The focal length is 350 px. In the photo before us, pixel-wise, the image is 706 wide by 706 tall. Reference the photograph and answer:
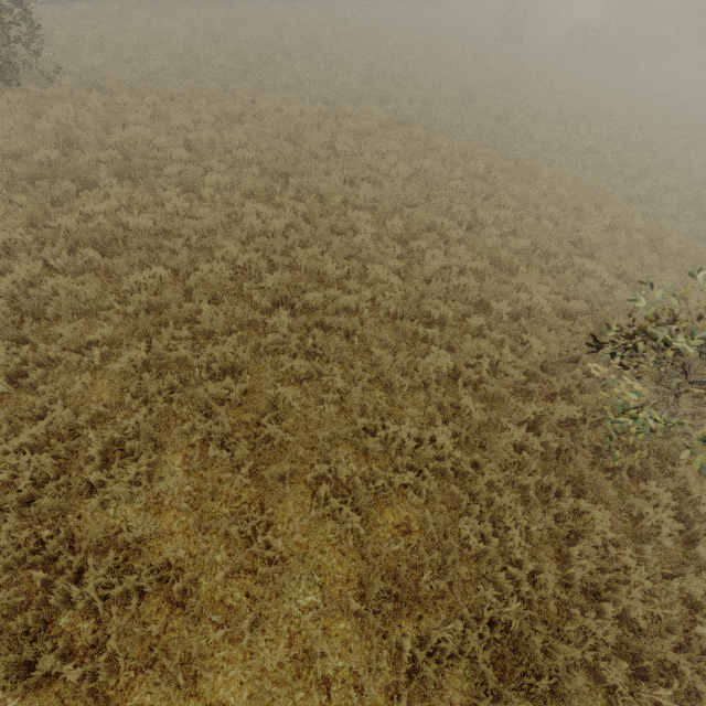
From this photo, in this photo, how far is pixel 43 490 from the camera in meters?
4.46

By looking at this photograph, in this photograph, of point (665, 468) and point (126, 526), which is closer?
point (126, 526)

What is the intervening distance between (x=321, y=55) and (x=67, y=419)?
77.3ft

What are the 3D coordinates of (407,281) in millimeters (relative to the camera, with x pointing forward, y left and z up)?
(8523, -1318, 1718)

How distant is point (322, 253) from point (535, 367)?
574 centimetres

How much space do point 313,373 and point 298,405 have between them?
25.6 inches

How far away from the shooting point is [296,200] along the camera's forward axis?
35.0 feet

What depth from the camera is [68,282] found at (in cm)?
662

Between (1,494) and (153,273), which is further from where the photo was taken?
(153,273)

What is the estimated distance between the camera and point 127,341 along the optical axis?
255 inches

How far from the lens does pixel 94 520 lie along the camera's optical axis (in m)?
4.75

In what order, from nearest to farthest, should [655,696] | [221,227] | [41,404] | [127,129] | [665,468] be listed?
[655,696] < [41,404] < [665,468] < [221,227] < [127,129]

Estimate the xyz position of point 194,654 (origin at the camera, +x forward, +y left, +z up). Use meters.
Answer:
(3.99, 1.79, -3.41)

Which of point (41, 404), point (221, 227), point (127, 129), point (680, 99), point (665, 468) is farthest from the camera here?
point (680, 99)

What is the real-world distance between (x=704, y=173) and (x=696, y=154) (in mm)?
3928

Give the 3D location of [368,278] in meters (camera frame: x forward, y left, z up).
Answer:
(8.67, -0.39, 1.83)

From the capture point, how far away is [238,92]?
1384cm

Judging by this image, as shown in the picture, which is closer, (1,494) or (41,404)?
(1,494)

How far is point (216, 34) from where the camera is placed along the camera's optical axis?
61.6ft

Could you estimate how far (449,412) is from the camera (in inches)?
256

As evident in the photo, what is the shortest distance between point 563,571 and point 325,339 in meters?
5.33
